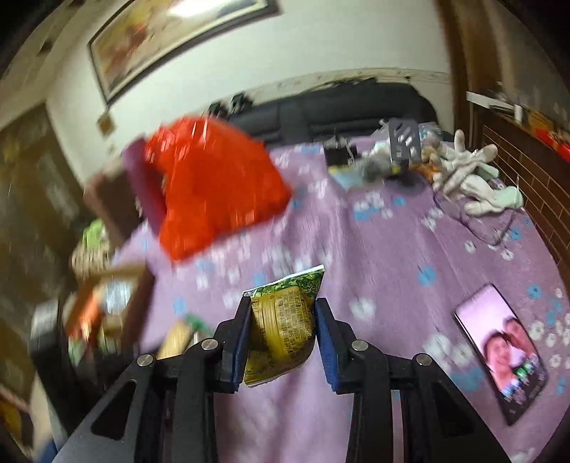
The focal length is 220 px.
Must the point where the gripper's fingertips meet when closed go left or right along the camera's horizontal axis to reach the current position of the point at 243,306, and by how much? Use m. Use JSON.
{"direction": "left", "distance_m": 0.020}

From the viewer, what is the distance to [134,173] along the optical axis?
0.354 m

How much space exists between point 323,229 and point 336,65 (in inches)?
59.21

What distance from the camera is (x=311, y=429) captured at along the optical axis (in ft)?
0.463

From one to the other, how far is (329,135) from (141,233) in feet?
3.982

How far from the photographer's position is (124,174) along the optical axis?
112.7 centimetres

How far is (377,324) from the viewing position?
0.200 meters

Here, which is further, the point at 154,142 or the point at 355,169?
the point at 355,169

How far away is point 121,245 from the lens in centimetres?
121.0

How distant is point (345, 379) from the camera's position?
2.50 inches

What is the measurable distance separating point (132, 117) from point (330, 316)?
241.8 centimetres

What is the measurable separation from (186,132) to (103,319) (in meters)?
0.361

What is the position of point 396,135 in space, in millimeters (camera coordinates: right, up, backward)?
(204, 195, -312)

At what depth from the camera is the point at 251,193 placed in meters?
0.345

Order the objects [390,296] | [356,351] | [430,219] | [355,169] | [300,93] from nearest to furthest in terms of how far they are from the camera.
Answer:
[356,351]
[390,296]
[430,219]
[355,169]
[300,93]

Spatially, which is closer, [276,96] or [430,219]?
[430,219]

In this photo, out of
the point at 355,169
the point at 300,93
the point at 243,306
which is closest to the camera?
the point at 243,306

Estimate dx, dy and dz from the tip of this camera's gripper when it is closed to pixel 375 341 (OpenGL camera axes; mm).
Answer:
(92, -58, -58)

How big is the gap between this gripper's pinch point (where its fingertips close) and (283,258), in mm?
168

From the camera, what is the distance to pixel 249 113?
132.6 cm

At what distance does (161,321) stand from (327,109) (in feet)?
4.622

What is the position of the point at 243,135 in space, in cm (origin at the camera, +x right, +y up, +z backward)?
(-7.0, 20.6, -36.8)

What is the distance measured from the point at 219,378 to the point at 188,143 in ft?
1.017

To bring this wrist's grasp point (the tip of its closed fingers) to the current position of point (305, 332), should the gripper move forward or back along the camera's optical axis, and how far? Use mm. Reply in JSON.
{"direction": "back", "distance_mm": 30}

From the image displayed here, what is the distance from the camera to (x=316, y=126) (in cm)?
123.5

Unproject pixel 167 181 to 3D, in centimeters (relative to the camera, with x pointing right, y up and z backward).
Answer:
(-18.5, 10.5, -31.0)
